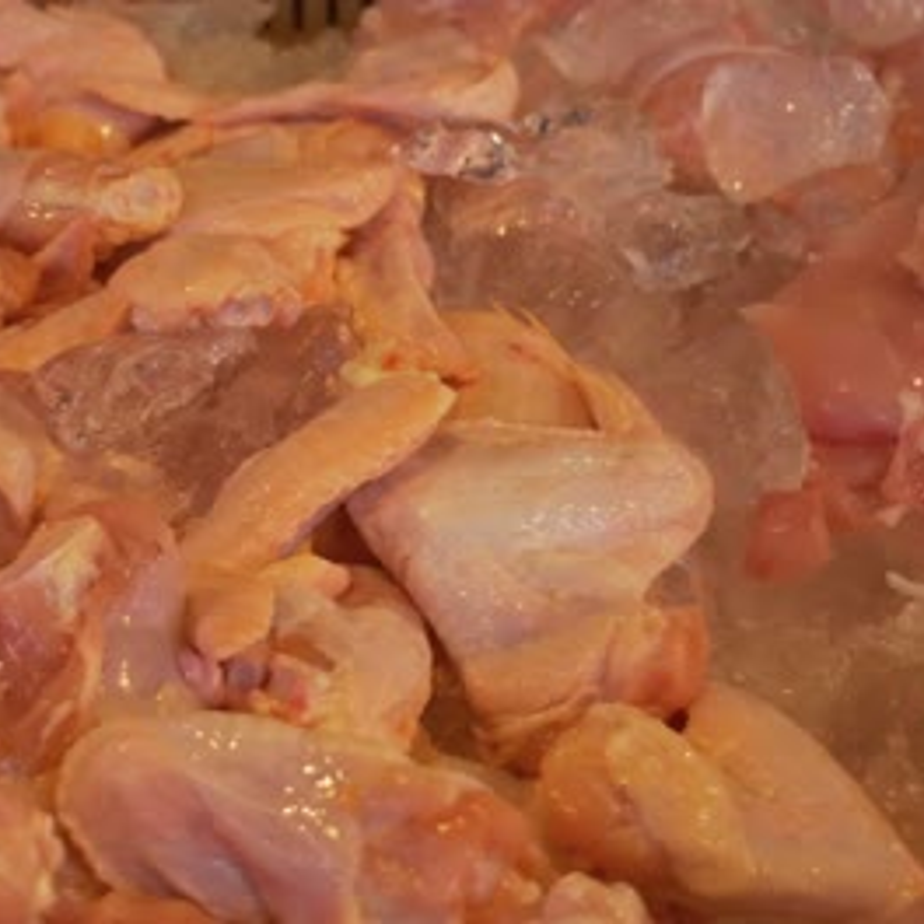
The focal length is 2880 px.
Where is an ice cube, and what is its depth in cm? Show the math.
Pixel: (677, 239)
Edge pixels: (610, 236), (747, 239)
Apparent size = sqrt((747 - 610)**2 + (239 - 236)**2) = 137 px
Actual size ~ 4.2 cm
Distance from the camera = focal length * actual size / apparent size = 2880 * 4.2 / 137 = 88.3 cm
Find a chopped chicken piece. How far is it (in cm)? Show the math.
Pixel: (547, 568)
Edge pixels: (414, 456), (691, 694)
Apparent size = sqrt((691 - 414)**2 + (694 - 456)**2) = 365 px
Actual size ~ 9.4 cm
Distance from the camera = focal length * actual size / apparent size = 2880 * 9.4 / 365 = 74.2 cm
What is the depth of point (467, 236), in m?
0.88
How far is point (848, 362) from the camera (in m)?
0.82
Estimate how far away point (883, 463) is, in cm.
81.2
